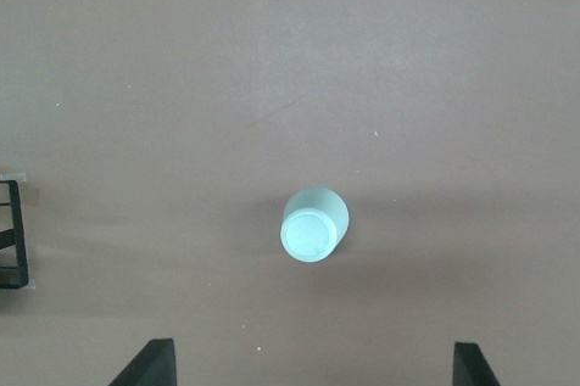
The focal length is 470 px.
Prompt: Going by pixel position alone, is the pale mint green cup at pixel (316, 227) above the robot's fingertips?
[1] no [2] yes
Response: [2]

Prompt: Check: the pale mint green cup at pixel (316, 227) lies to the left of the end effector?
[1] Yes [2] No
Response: [1]

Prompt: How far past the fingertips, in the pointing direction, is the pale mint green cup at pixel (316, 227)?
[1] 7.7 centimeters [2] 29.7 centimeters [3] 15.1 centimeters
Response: [2]

